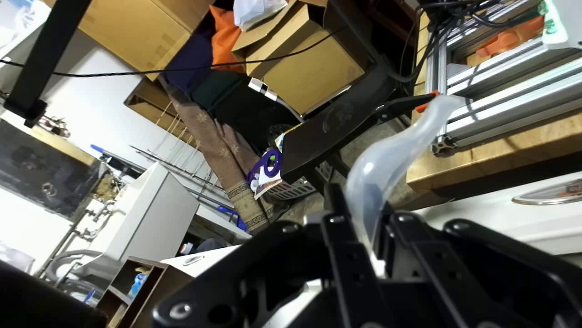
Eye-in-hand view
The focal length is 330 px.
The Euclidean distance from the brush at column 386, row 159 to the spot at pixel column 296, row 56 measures 2.01 metres.
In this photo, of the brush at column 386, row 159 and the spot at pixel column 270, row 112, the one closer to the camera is the brush at column 386, row 159.
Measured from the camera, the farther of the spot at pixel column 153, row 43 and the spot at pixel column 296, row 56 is the spot at pixel column 153, row 43.
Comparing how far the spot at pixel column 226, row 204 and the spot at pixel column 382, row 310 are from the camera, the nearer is the spot at pixel column 382, row 310.
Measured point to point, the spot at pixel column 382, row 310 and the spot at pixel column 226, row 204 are 3.30 metres apart.
